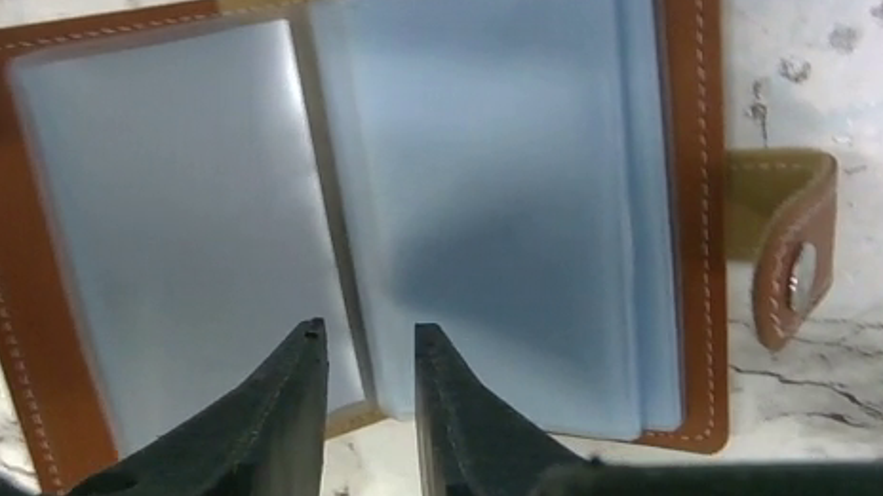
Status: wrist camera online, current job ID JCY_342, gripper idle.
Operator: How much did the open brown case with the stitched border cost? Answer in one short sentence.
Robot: I can't tell its price from the photo.
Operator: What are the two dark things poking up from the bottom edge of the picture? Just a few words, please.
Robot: the gripper's fingers
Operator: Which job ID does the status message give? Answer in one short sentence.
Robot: The current job ID is JCY_342.
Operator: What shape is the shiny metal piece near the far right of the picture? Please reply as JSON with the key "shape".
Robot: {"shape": "round"}
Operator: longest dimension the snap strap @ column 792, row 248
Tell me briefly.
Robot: The longest visible dimension of the snap strap @ column 792, row 248 is 35mm.
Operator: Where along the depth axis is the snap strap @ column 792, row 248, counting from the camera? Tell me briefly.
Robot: The snap strap @ column 792, row 248 sits 111mm from the camera.
